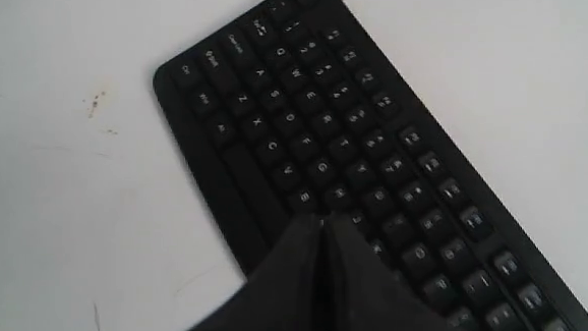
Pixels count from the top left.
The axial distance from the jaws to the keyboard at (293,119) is 19.6 cm.
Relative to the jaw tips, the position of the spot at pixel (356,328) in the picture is lower.
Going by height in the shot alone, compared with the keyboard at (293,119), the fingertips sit lower.
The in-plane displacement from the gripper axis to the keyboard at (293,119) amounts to 1.2 cm to the left and 2.6 cm down.
